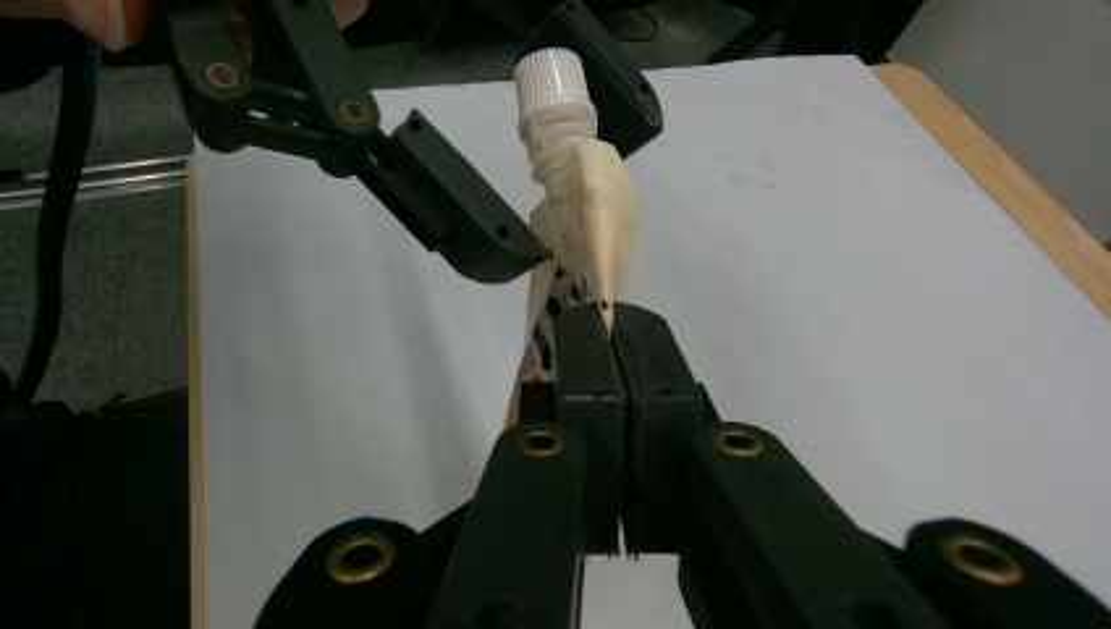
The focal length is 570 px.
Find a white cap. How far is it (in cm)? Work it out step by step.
Pixel: (548, 77)
Endpoints: (518, 86), (583, 76)
Apparent size = sqrt((583 - 518)^2 + (86 - 76)^2) = 66 px
Physical size ≈ 1.5 cm
Depth = focal length * physical size / apparent size = 570 * 1.5 / 66 = 13.0 cm
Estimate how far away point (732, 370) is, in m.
0.292
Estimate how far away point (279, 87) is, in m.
0.115
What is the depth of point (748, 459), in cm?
6.6
